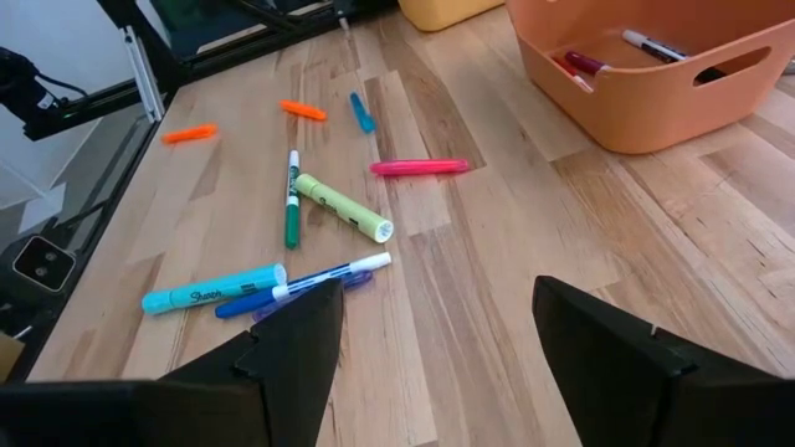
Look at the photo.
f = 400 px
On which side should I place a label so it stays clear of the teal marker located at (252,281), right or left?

right

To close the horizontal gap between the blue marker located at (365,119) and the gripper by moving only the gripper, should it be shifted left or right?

left

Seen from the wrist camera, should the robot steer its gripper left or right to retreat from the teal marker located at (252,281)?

right

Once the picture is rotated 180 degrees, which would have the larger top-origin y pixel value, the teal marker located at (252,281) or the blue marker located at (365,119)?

the blue marker

